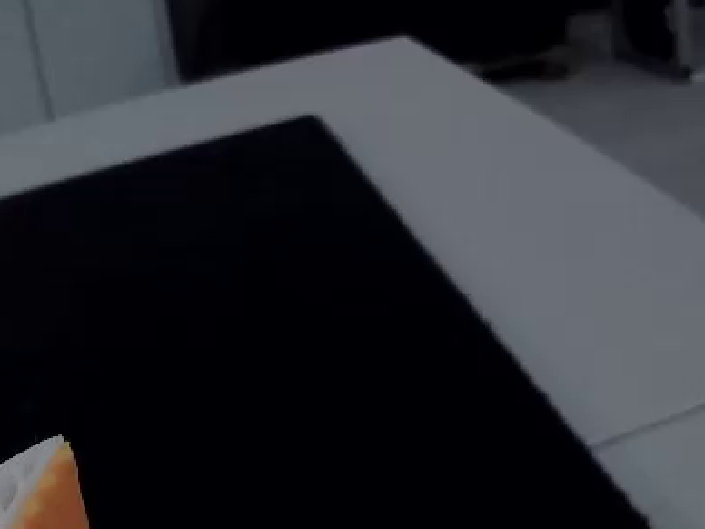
**How far is the spot at pixel (578, 48) from where the picture was taken? Use cm.**
About 371.5 centimetres

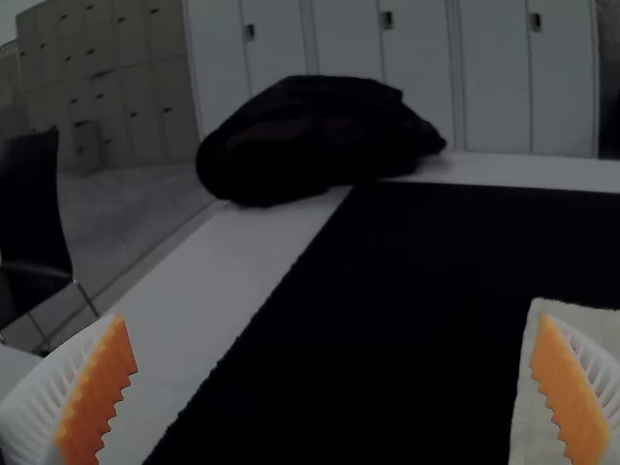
**How far is the spot at pixel (102, 311) from where the picture was taken? Use cm.**
About 215.8 centimetres

